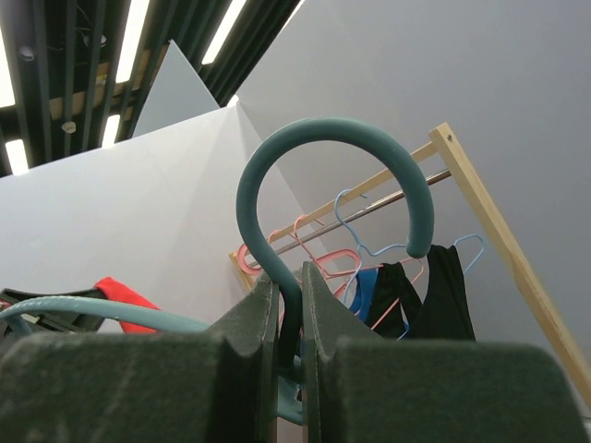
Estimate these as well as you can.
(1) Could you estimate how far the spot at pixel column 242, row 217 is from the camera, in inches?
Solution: around 4 inches
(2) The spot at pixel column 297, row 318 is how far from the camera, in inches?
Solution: around 4 inches
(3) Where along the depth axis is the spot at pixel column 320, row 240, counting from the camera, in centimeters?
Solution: around 103 centimeters
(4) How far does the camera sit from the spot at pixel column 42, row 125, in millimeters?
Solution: around 2653 millimeters
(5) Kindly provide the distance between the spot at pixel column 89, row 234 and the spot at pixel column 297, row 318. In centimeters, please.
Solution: around 75 centimeters
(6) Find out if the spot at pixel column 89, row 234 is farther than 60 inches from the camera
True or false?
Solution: false
